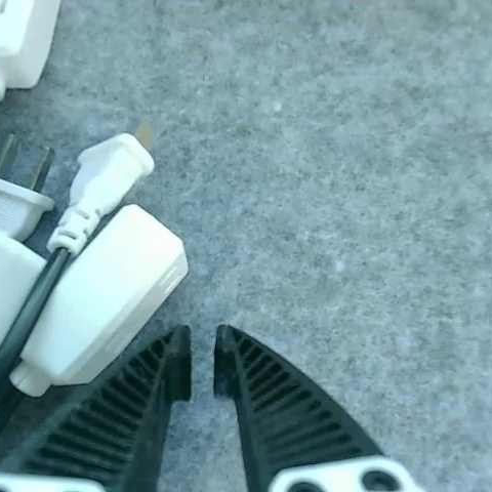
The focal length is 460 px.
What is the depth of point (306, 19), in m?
0.17
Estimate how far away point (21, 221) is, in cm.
14.2
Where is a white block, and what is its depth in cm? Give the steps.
Position in the image: (100, 297)
Edges: (41, 372), (164, 227)
Size in the image = √((164 − 41)² + (372 − 227)²) = 190 px
Real size ≈ 4.7 cm
Depth = focal length × real size / size in the image = 460 × 4.7 / 190 = 11.4 cm
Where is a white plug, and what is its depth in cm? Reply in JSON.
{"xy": [106, 169], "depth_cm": 13.2}
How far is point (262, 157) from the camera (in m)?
0.16
